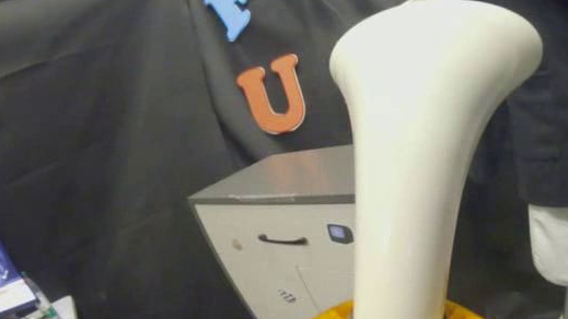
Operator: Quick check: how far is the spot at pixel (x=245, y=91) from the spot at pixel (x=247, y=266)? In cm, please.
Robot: 89.0
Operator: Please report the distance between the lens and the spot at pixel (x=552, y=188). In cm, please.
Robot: 44.1
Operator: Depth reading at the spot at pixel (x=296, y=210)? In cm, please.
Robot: 59.7
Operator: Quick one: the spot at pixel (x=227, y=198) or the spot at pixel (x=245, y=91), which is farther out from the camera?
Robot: spot at pixel (x=245, y=91)
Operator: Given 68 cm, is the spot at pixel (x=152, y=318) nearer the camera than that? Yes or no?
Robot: No
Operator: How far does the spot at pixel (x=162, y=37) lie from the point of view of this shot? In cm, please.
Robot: 133.5
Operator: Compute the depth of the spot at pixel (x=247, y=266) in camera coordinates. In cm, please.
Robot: 78.2
